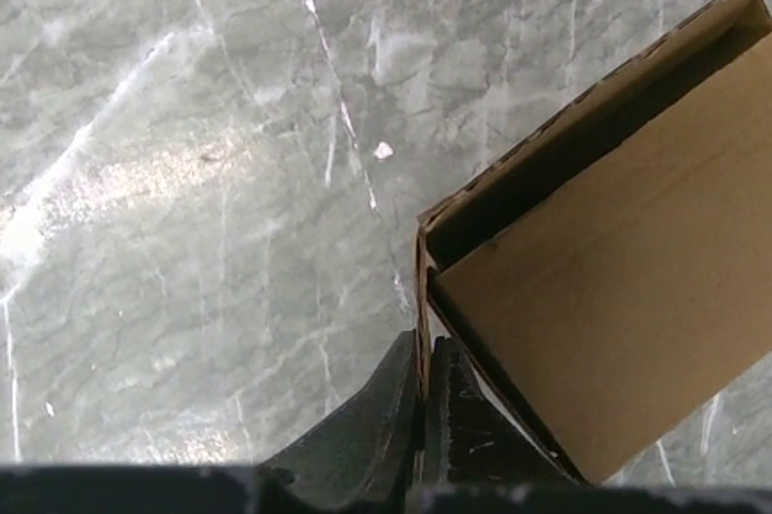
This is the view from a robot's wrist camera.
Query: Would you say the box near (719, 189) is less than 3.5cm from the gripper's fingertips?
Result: No
